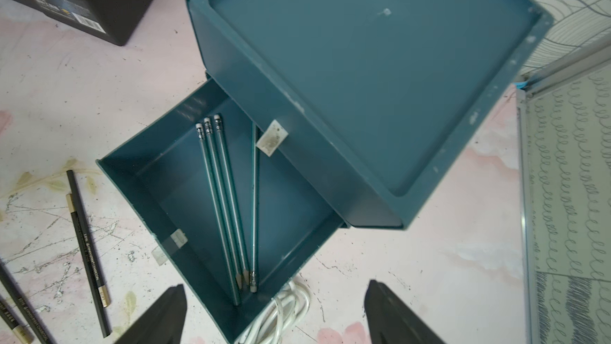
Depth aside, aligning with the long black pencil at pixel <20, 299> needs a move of 307 millimeters left and 175 millimeters down.
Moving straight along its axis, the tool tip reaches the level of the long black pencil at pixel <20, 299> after 118 millimeters.
